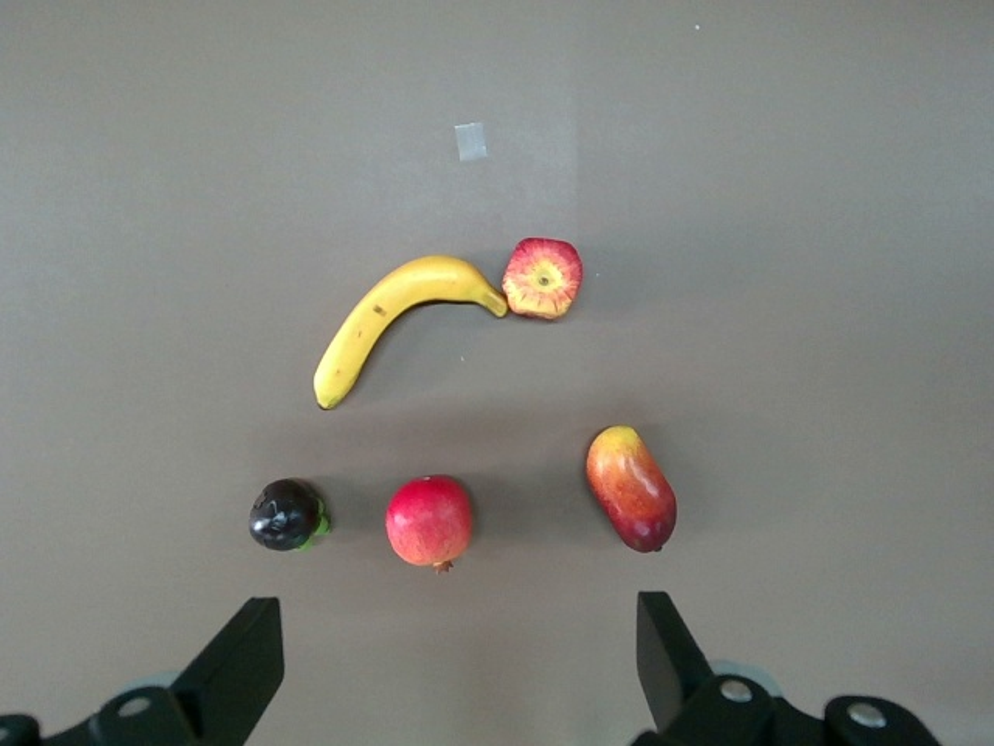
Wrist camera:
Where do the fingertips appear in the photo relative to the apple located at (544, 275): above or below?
In the photo, the fingertips are below the apple located at (544, 275).
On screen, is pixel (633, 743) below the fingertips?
Yes.
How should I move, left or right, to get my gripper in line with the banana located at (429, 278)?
I'm going with left.
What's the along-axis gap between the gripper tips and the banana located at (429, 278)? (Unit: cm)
Close to 35 cm.
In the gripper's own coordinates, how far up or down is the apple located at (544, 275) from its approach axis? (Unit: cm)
Move the gripper 12 cm up.
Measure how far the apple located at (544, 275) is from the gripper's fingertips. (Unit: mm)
approx 351 mm
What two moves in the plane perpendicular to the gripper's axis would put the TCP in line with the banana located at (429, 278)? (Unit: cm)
Move 5 cm left and 12 cm up.
